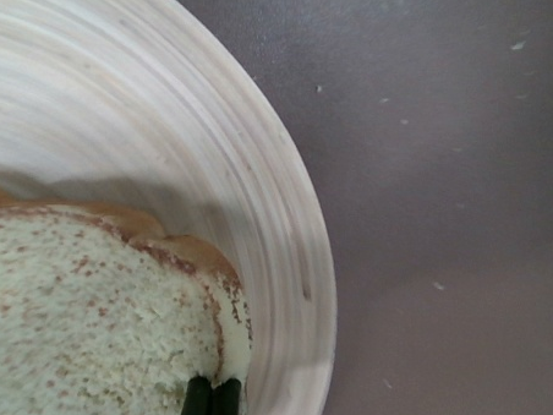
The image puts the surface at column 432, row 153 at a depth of 0.21 meters.
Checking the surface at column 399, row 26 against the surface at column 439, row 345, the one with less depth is the surface at column 399, row 26.
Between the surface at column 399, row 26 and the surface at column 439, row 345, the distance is 0.15 meters.
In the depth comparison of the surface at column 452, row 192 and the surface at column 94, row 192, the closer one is the surface at column 94, row 192.
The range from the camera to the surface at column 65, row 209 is 0.16 meters.
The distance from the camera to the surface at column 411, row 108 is 0.21 meters.
